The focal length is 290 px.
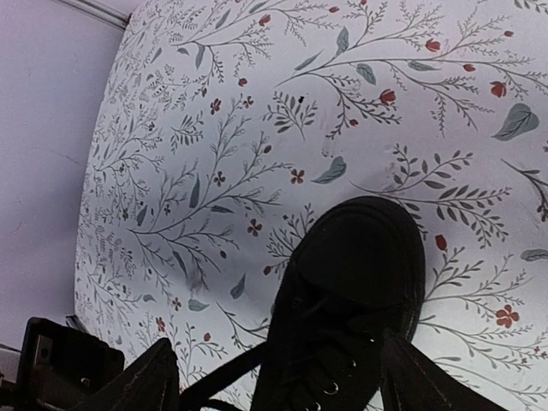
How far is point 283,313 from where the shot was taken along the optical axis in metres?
0.171

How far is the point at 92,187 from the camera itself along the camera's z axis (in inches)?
18.69

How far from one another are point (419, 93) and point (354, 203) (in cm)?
9.2

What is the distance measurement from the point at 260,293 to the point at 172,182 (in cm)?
16.4

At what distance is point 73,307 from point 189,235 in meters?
0.540

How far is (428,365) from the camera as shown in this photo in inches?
2.62

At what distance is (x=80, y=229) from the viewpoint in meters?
0.497

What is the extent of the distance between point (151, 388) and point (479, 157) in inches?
7.67

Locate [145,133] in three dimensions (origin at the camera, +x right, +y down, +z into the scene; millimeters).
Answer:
(-179, -97, 367)

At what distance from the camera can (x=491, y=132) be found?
0.139 m

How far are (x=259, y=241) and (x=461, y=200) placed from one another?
152 millimetres

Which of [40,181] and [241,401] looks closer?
[241,401]

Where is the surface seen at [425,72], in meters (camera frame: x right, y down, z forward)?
(0.102, -0.089, 0.166)

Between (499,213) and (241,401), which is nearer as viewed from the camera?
(499,213)

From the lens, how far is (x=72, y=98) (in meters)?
0.520

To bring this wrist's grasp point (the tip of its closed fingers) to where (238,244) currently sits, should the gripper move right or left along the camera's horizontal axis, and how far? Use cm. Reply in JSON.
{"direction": "left", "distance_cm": 3.2}

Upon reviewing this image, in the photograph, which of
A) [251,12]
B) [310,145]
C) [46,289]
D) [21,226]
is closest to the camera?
[310,145]

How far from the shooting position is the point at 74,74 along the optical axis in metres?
0.511

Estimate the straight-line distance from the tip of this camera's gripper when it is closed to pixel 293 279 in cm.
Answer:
7.6

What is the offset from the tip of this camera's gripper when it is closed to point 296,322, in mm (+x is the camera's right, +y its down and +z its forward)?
(11, 15, 64)

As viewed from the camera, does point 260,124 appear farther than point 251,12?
No

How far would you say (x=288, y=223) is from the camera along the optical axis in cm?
21.7

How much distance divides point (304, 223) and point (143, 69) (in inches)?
15.32

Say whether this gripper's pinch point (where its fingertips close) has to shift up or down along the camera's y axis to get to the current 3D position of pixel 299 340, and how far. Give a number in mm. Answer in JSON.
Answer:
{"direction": "down", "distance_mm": 25}

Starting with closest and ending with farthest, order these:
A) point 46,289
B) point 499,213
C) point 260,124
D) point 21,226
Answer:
1. point 499,213
2. point 260,124
3. point 21,226
4. point 46,289

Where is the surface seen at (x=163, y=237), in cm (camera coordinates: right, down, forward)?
(-12.4, 3.8, 30.9)

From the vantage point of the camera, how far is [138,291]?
0.334 m
